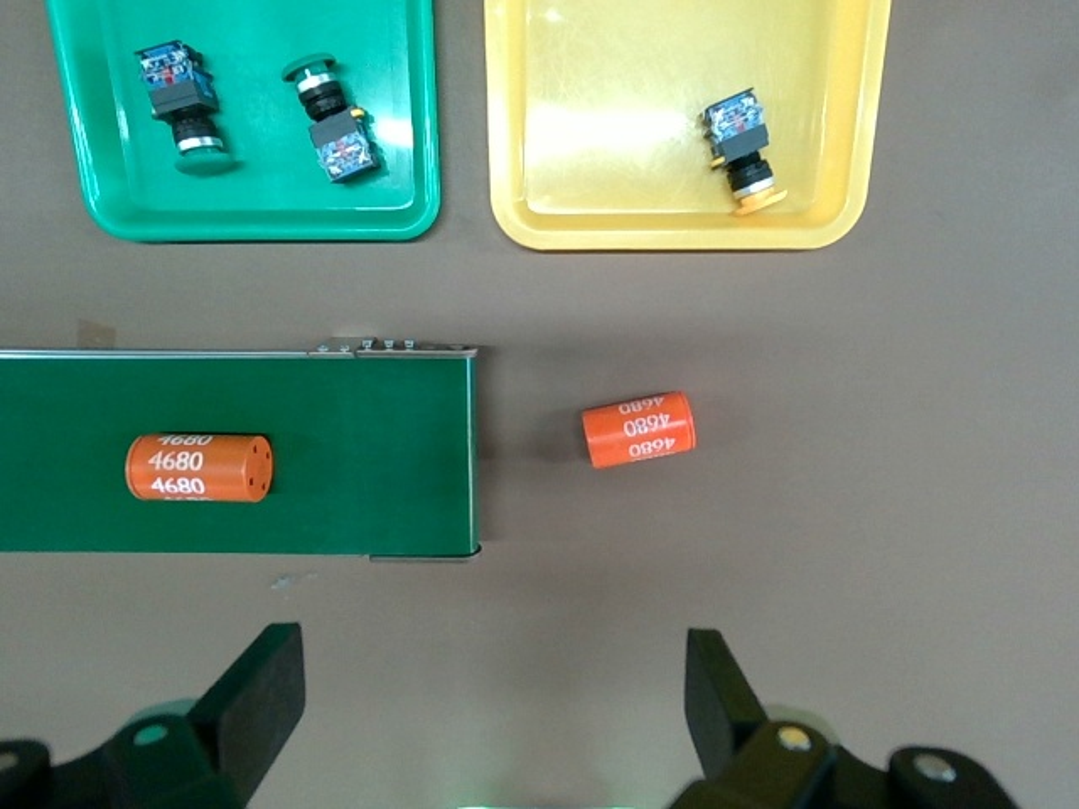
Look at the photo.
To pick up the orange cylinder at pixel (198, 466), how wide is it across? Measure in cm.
4.4 centimetres
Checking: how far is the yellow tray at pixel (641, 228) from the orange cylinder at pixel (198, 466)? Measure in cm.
35.0 centimetres
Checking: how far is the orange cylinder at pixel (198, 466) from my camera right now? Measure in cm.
44.0 centimetres
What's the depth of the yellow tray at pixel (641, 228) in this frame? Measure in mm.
470 millimetres
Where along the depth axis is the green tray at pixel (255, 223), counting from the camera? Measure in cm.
47.0 centimetres
